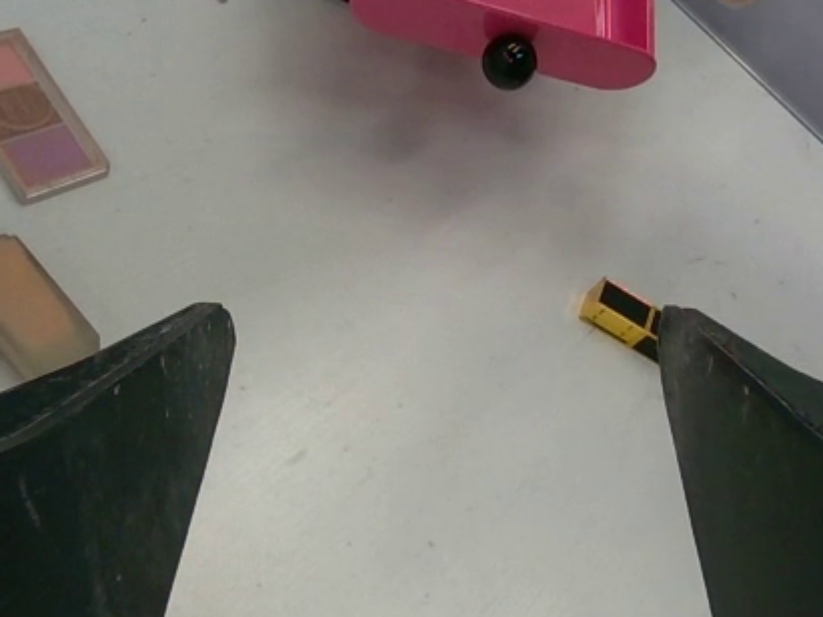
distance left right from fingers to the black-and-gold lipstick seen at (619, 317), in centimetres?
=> 9.6 centimetres right.
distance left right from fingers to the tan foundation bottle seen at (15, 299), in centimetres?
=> 19.5 centimetres left.
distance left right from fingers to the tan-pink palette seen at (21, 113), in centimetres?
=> 23.6 centimetres left.
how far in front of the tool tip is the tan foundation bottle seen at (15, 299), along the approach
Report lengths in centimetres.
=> 11.2 centimetres.
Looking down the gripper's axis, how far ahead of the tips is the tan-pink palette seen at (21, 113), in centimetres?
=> 23.2 centimetres.
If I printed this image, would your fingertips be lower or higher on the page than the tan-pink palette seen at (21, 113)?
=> Lower.
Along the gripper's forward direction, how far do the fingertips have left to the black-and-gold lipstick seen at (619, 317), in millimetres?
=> 185 millimetres.
